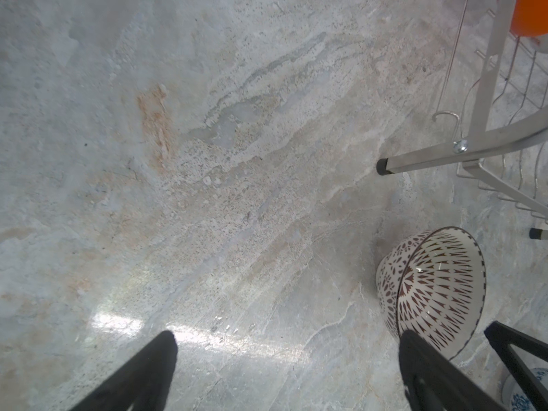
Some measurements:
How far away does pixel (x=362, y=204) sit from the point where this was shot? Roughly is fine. The distance between the lens and pixel (x=362, y=204) is 23 centimetres.
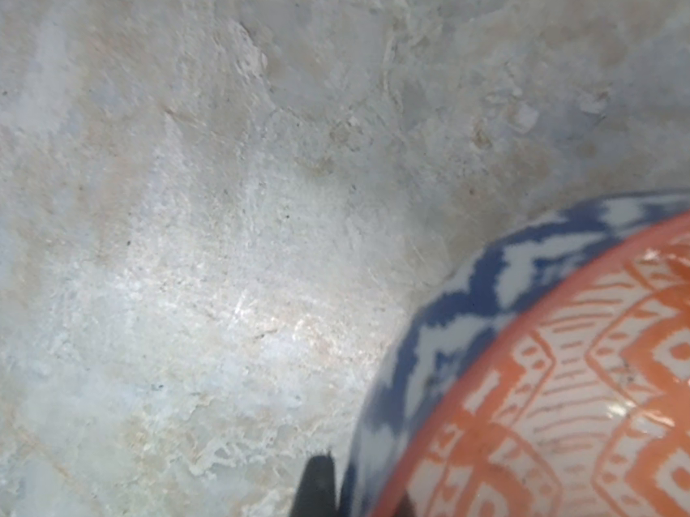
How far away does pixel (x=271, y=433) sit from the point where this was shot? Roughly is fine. The distance between the lens and pixel (x=271, y=433) is 18 centimetres.
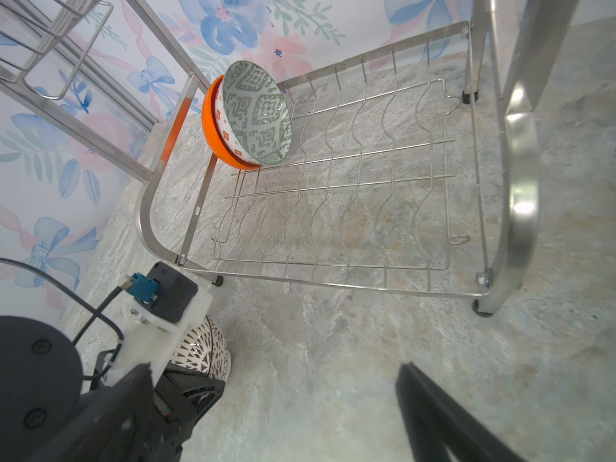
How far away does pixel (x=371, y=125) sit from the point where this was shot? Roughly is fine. The distance between the lens and pixel (x=371, y=125) is 37 centimetres.
